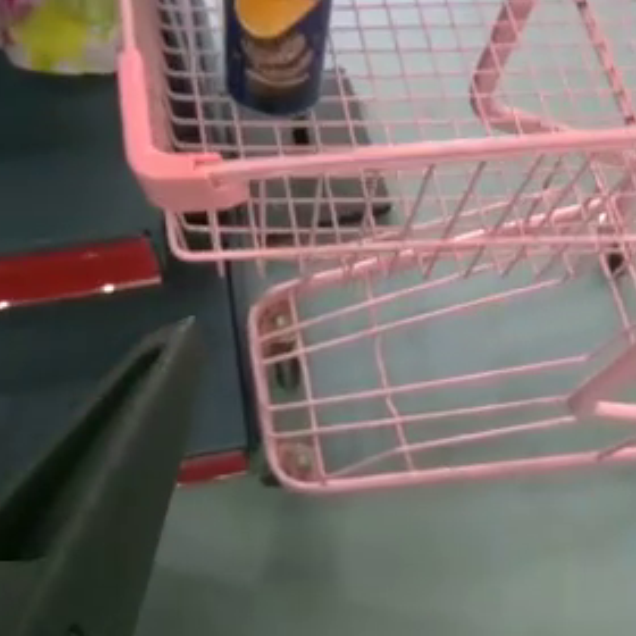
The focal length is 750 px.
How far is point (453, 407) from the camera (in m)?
1.06
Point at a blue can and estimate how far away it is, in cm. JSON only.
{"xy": [278, 51], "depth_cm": 44.8}
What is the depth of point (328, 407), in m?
1.03
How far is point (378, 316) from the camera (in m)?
1.11
